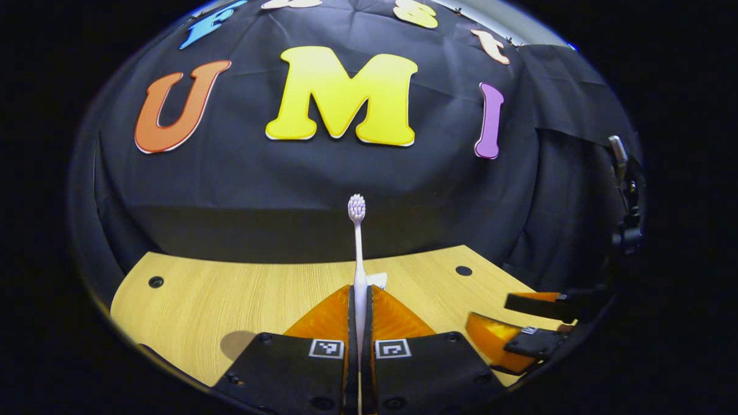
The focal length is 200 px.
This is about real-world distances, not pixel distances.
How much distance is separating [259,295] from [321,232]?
0.235 m

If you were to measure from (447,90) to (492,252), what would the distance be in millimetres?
818

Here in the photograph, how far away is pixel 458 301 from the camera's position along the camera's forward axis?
1.189 ft

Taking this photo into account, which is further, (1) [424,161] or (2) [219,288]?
(1) [424,161]

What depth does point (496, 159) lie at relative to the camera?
55.9 centimetres

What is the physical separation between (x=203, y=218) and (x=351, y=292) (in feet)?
1.521

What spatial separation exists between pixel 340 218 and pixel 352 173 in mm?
131

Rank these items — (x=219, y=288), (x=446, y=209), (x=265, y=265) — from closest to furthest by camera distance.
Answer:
(x=219, y=288) → (x=265, y=265) → (x=446, y=209)

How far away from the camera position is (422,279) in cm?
44.2

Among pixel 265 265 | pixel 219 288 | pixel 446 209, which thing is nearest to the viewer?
pixel 219 288

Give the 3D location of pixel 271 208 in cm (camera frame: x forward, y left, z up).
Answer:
(41.1, 22.6, -0.2)

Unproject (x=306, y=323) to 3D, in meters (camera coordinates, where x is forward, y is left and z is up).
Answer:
(0.084, 0.033, -0.071)

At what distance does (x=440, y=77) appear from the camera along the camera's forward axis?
1.302 ft

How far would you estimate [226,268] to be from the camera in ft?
1.263

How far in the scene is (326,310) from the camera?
0.102m

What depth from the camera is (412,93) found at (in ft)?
1.325

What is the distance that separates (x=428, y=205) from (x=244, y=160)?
49.2cm

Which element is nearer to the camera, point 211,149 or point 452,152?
point 211,149

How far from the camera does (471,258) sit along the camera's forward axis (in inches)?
21.71

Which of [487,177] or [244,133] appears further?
[487,177]

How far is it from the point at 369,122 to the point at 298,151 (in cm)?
17.6

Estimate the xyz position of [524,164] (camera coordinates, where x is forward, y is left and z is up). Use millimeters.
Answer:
(637, -681, 214)

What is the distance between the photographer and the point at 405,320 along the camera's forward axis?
0.297 feet
